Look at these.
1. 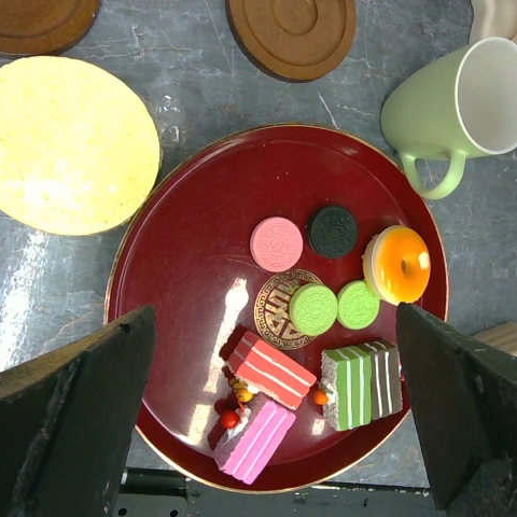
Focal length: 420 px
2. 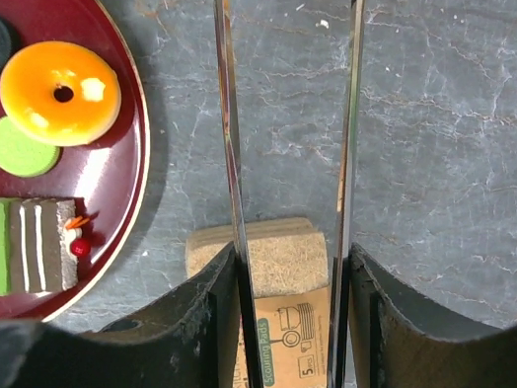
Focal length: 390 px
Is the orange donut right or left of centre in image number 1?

Right

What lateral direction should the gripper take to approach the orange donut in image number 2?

Left

